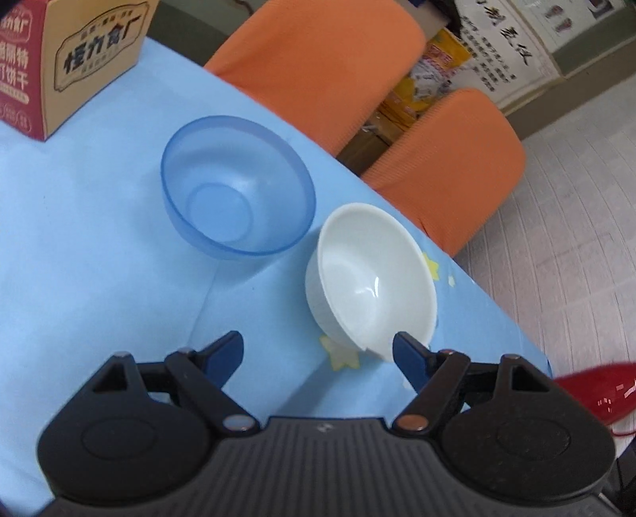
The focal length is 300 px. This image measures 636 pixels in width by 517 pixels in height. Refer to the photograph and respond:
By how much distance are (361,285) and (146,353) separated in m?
0.17

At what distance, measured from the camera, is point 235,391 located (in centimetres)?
15.5

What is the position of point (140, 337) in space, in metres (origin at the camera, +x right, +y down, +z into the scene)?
(-0.100, 0.039, 0.132)

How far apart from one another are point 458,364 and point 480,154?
0.76 meters

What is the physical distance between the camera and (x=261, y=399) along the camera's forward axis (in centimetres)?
16.2

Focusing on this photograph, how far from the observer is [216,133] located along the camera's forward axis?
169 millimetres

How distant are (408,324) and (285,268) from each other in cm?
10.8

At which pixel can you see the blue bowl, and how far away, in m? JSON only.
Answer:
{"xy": [238, 186], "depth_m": 0.207}

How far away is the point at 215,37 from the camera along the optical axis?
3.022 ft

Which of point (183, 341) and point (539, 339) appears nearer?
point (183, 341)

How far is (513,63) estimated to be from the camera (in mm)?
750

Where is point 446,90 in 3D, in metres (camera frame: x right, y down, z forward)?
(0.433, -0.640, 0.894)

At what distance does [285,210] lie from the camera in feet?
0.66

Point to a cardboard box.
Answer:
(71, 64)

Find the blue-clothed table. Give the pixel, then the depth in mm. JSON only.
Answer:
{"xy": [80, 278], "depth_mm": 119}

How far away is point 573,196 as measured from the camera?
67.9 centimetres

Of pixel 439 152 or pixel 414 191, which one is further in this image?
pixel 414 191

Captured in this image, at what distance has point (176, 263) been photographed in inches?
6.31

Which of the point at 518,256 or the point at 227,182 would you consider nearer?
the point at 227,182

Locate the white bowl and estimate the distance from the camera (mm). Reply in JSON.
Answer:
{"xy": [371, 278], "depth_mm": 244}

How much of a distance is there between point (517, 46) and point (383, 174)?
78.5 cm
